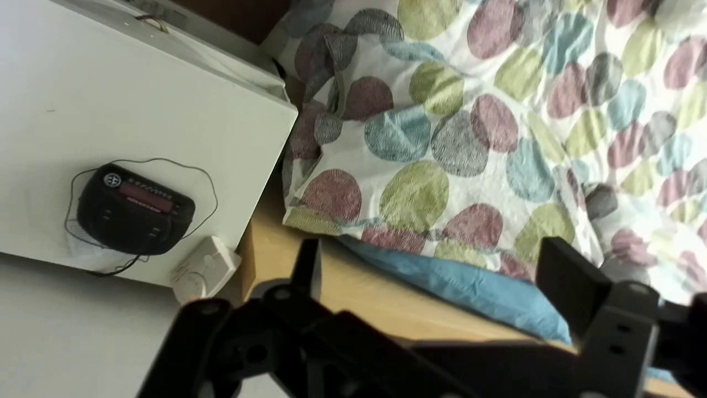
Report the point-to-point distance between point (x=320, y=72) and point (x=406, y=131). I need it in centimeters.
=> Roughly 28.2 cm.
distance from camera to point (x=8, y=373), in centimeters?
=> Its depth is about 45.7 cm.
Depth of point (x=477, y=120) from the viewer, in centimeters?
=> I'd estimate 100.1 cm.
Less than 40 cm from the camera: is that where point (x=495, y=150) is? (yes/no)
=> no
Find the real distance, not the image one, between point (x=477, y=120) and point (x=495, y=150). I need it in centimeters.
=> The distance is about 8.6 cm.
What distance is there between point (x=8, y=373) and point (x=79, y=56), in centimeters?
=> That's roughly 37.5 cm.
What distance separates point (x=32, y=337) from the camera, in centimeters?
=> It's about 50.2 cm away.
